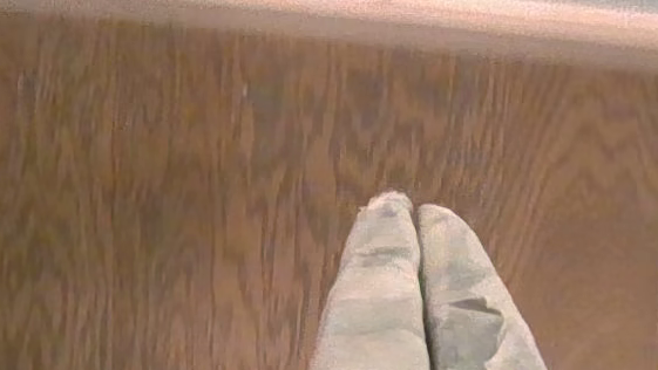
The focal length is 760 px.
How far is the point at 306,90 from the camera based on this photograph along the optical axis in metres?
0.60

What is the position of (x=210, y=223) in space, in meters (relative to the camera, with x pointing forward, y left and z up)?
(0.581, 0.091, -0.030)

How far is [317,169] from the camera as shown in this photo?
1.938ft

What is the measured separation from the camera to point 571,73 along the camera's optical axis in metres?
0.61

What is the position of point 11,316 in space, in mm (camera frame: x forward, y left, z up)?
(567, 241, -100)

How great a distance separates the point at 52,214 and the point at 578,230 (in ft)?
1.34

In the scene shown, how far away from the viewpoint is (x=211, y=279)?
0.57m

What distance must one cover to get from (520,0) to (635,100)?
0.14 metres

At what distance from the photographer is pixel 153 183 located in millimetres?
584

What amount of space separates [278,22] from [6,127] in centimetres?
22.4

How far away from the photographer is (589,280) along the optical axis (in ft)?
1.91

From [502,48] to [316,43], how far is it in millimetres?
145

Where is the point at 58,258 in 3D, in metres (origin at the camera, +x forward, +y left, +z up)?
(0.574, 0.206, -0.056)

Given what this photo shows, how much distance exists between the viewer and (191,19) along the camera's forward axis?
59.9cm

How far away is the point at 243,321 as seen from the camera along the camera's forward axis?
568 millimetres

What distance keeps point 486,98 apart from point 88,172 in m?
0.32

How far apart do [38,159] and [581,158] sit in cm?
42.2

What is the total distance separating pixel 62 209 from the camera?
580 mm
